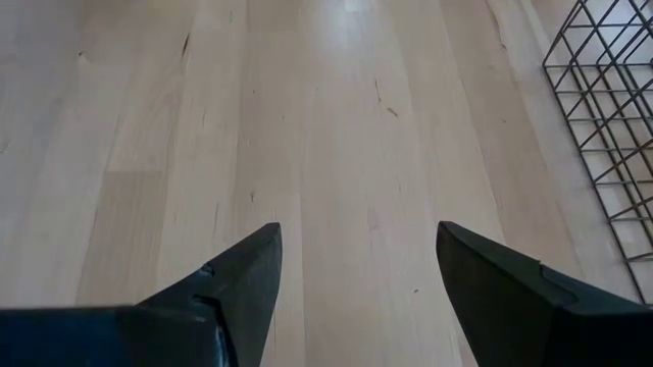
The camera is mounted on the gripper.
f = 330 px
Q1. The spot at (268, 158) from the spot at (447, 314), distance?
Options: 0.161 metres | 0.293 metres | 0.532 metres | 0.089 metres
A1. 0.161 metres

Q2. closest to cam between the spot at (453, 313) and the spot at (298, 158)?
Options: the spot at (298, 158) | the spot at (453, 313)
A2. the spot at (453, 313)

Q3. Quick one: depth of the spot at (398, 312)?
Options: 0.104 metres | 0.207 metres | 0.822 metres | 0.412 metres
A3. 0.207 metres

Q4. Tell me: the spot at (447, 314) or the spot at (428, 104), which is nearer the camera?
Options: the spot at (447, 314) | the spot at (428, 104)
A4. the spot at (447, 314)

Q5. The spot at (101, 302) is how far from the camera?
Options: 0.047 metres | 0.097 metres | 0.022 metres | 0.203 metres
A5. 0.203 metres

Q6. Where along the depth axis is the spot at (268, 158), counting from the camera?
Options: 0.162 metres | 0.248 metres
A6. 0.248 metres

